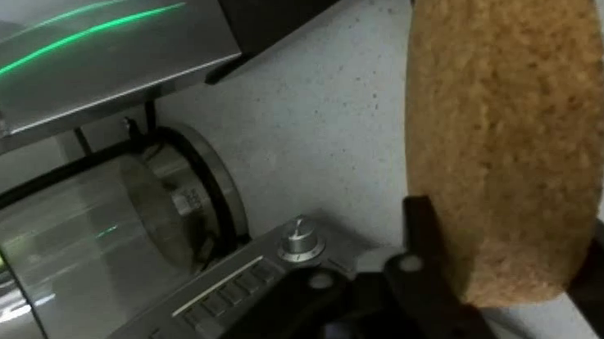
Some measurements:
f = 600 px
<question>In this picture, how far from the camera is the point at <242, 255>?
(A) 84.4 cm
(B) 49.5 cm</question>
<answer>B</answer>
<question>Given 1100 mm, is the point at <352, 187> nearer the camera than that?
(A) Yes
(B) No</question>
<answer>A</answer>
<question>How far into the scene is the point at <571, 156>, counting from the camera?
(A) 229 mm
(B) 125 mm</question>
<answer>B</answer>
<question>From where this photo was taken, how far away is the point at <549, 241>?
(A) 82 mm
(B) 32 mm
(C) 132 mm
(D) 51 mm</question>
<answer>C</answer>
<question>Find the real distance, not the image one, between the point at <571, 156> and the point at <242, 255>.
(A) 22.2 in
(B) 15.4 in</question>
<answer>B</answer>
